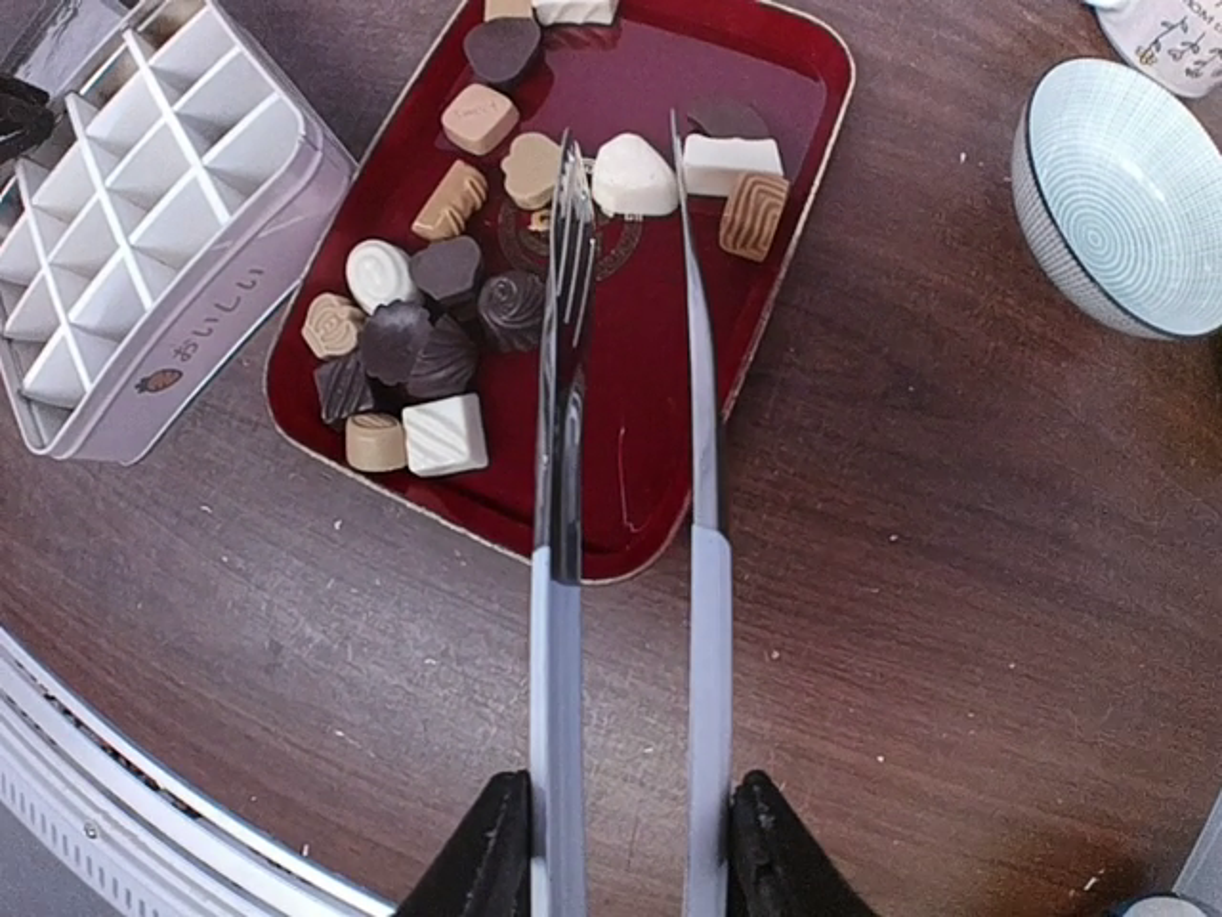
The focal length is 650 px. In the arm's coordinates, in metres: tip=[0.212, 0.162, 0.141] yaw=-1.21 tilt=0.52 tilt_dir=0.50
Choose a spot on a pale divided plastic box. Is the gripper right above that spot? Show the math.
Pale divided plastic box: at (188, 182)
Where the gripper would land: (660, 644)
Gap right in the picture ≈ -0.177 m
Gap up in the picture ≈ 0.175 m
Picture right, in the arm's axes = (cos(yaw), sin(yaw)) = (cos(-1.21), sin(-1.21)) = (0.353, -0.936)
Picture up, in the arm's axes = (-sin(yaw), cos(yaw)) = (0.936, 0.353)
Move = gap right × picture right + gap up × picture up = -0.177 × (0.353, -0.936) + 0.175 × (0.936, 0.353) = (0.101, 0.227) m
Goal = tip + move = (0.212, 0.162) + (0.101, 0.227) = (0.313, 0.389) m
Length of the move = √(0.101² + 0.227²) = 0.248 m
Lined up (within 0.02 m)? 0.248 ≥ 0.02, so no
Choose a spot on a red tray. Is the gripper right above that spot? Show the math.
Red tray: at (613, 81)
Where the gripper would land: (660, 644)
Gap right in the picture ≈ -0.012 m
Gap up in the picture ≈ 0.224 m
Picture right, in the arm's axes = (cos(yaw), sin(yaw)) = (cos(-1.21), sin(-1.21)) = (0.353, -0.936)
Picture up, in the arm's axes = (-sin(yaw), cos(yaw)) = (0.936, 0.353)
Move = gap right × picture right + gap up × picture up = -0.012 × (0.353, -0.936) + 0.224 × (0.936, 0.353) = (0.205, 0.090) m
Goal = tip + move = (0.212, 0.162) + (0.205, 0.090) = (0.417, 0.252) m
Length of the move = √(0.205² + 0.090²) = 0.224 m
Lined up (within 0.02 m)? 0.224 ≥ 0.02, so no
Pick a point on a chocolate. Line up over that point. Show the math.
Chocolate: at (510, 297)
Where the gripper would land: (660, 644)
Gap right in the picture ≈ -0.048 m
Gap up in the picture ≈ 0.122 m
Picture right, in the arm's axes = (cos(yaw), sin(yaw)) = (cos(-1.21), sin(-1.21)) = (0.353, -0.936)
Picture up, in the arm's axes = (-sin(yaw), cos(yaw)) = (0.936, 0.353)
Move = gap right × picture right + gap up × picture up = -0.048 × (0.353, -0.936) + 0.122 × (0.936, 0.353) = (0.097, 0.088) m
Goal = tip + move = (0.212, 0.162) + (0.097, 0.088) = (0.309, 0.250) m
Length of the move = √(0.097² + 0.088²) = 0.131 m
Already lined up (within 0.02 m)? 0.131 ≥ 0.02, so no
